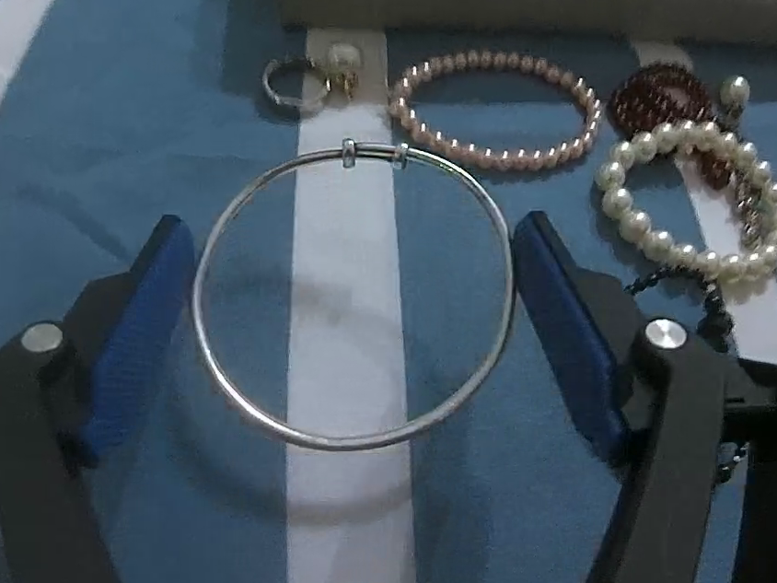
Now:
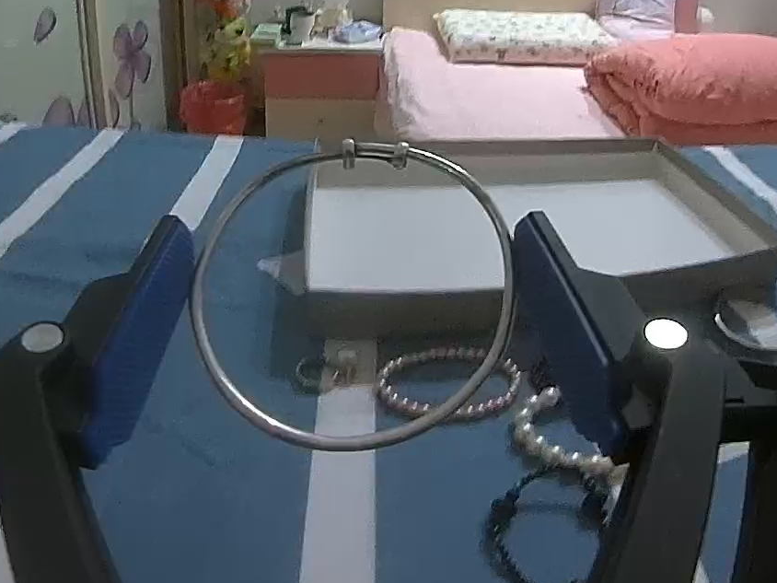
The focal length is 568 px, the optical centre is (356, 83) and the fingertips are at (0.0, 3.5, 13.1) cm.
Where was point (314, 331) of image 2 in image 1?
[290, 15]
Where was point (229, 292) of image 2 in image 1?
out of view
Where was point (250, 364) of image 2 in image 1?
[194, 73]
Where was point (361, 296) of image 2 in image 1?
out of view
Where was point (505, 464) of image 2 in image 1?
[595, 249]
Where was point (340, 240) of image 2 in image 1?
out of view
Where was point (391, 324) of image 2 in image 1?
[404, 7]
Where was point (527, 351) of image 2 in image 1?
[598, 70]
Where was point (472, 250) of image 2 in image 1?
out of view
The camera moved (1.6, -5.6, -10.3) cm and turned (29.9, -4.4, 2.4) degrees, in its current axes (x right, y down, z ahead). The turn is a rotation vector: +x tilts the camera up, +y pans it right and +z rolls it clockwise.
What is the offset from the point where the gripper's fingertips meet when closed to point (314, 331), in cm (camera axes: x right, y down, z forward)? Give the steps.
Same point in image 1: (290, 15)
Lens distortion: too large to triangulate
Depth ≈ 28.2 cm
Right of the camera ≈ -2.3 cm
Down from the camera ≈ 13.2 cm
From the fingertips = (right, down, depth) - fingertips = (-2.3, 13.2, 28.2) - (0.0, 3.5, 13.1) = (-2.3, 9.7, 15.1) cm
Between the fingers? no
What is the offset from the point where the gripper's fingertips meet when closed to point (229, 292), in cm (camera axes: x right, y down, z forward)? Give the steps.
Same point in image 1: out of view, so can't triangulate
Depth ≈ 32.3 cm
Right of the camera ≈ -7.7 cm
Down from the camera ≈ 12.7 cm
From the fingertips = (right, down, depth) - fingertips = (-7.7, 12.7, 32.3) - (0.0, 3.5, 13.1) = (-7.7, 9.2, 19.2) cm
Between the fingers? no
